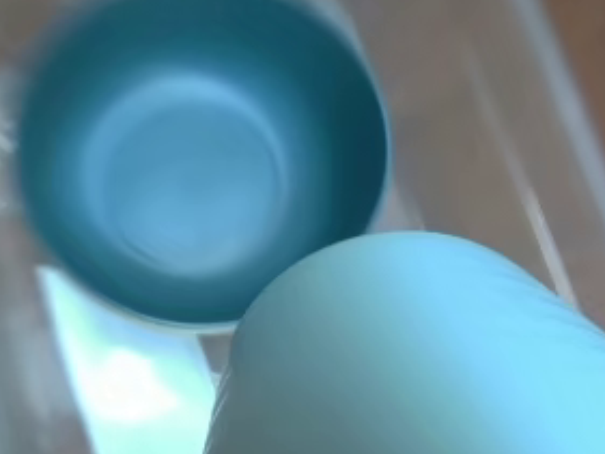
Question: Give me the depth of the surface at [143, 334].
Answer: 37.0 centimetres

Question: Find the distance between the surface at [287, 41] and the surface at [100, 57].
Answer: 9.0 centimetres

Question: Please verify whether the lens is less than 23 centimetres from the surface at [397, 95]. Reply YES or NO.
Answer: NO

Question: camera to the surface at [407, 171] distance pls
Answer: 43.4 centimetres

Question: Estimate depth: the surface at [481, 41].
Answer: 33.9 centimetres

